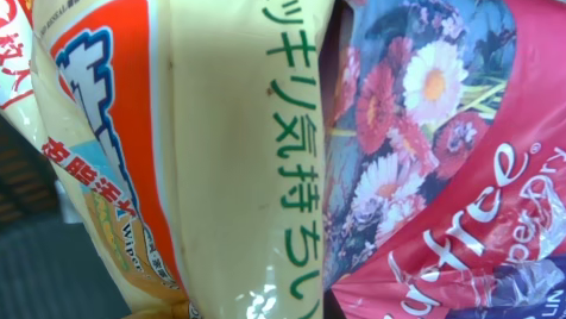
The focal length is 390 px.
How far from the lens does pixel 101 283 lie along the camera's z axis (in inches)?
16.25

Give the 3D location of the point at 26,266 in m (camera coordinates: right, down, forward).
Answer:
(-0.278, 0.115, 0.400)

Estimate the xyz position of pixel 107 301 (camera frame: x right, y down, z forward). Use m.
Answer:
(-0.192, 0.155, 0.408)

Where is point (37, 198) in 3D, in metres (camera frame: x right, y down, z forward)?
(-0.258, 0.040, 0.391)

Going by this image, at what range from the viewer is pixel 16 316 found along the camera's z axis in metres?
0.381

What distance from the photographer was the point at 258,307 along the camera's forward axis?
6.4 cm

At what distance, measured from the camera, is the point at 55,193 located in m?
0.400

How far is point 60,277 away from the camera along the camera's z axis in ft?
1.326

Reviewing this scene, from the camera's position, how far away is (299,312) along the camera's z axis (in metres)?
0.065

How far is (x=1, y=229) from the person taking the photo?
39.9 cm

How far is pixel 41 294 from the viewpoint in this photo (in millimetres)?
394

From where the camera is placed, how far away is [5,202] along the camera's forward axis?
36.8 centimetres
